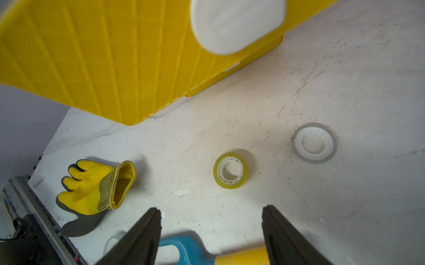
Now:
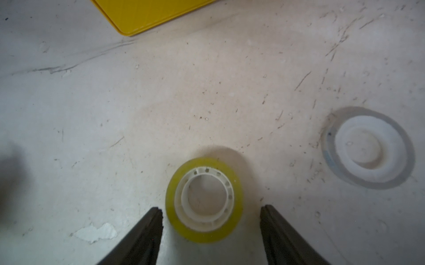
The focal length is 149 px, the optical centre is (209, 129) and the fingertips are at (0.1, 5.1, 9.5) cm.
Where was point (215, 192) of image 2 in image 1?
[236, 169]
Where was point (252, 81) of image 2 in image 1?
[253, 113]
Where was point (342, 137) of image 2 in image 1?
[299, 138]
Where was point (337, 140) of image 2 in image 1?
[295, 140]
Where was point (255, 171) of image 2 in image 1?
[256, 159]
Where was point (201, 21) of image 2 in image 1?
[226, 84]
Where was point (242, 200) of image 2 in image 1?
[248, 172]
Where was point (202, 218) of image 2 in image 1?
[229, 180]
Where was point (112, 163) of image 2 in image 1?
[186, 160]
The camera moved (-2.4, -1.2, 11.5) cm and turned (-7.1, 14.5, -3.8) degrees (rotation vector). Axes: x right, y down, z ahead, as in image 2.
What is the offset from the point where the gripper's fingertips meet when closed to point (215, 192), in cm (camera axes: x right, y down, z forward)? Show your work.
In image 1: (236, 169)
Lens distortion: small
Without the rotation = (236, 169) rotated by (7.1, -14.5, 3.8) degrees = (196, 150)
Parallax in y = 150 - 192 = -42 px
Pixels from centre = 150 - 129 = 21 px
Depth = (focal length · move down - pixels from centre · move ahead) / parallax = (149 · (-1.2) - 21 · 11.5) / (-42) = (-178.8 - 241.5) / (-42) = -420.3 / (-42) = 10.0 cm
Right of the camera ≈ 0.4 cm
Down from the camera ≈ 4.0 cm
Offset = (right, down, depth) - fingertips = (0.4, 4.0, 10.0) - (0.1, 5.1, 9.5) = (0.3, -1.1, 0.5) cm
Would closing now pinch that exact spot? maybe
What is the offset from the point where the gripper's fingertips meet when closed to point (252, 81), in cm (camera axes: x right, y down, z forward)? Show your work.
In image 1: (253, 113)
Lens distortion: small
Without the rotation = (253, 113) rotated by (7.1, -14.5, 3.8) degrees = (216, 97)
Parallax in x = 216 - 252 = -36 px
Pixels from centre = 216 - 209 = 7 px
Depth = (focal length · move right - pixels from centre · move ahead) / parallax = (149 · (-2.4) - 7 · 11.5) / (-36) = (-357.6 - 80.5) / (-36) = -438.1 / (-36) = 12.2 cm
Right of the camera ≈ 3.5 cm
Down from the camera ≈ -3.6 cm
Offset = (right, down, depth) - fingertips = (3.5, -3.6, 12.2) - (0.1, 5.1, 9.5) = (3.4, -8.7, 2.7) cm
Would closing now pinch that exact spot? no
